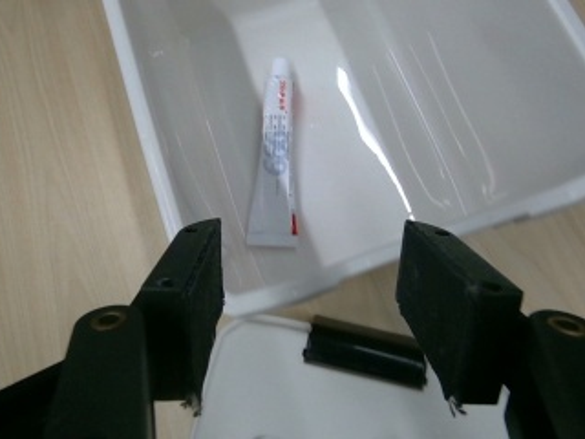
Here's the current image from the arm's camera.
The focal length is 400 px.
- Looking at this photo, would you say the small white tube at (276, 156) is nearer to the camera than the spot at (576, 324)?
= no
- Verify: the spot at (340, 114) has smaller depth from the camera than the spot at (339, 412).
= no
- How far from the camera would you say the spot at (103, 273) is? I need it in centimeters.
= 27.5
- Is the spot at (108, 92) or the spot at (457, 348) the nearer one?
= spot at (457, 348)
